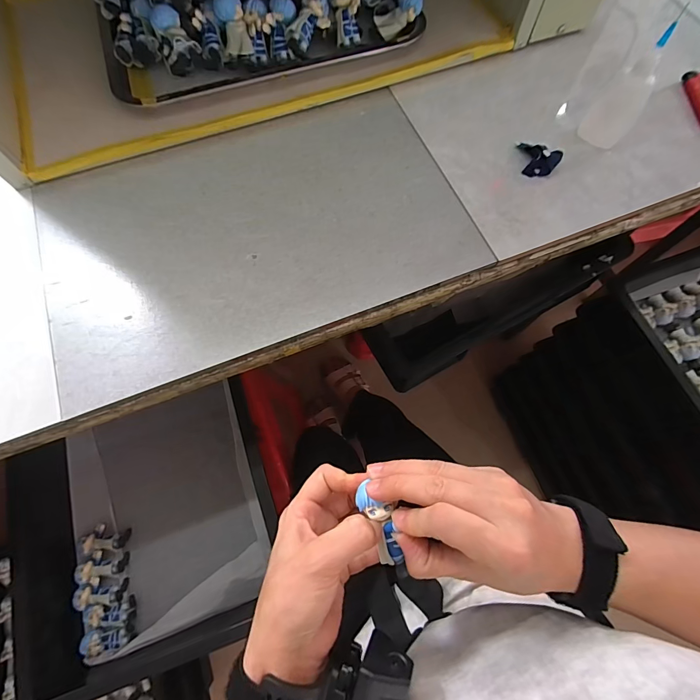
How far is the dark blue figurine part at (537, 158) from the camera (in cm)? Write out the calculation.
Edges: (520, 152), (562, 152)
Real span ≈ 4.3 cm
Span in pixels = 562 − 520 = 42 px
Focal length ≈ 380 px
Depth = focal length × real span / span in pixels = 380 × 4.3 / 42 = 38.9 cm
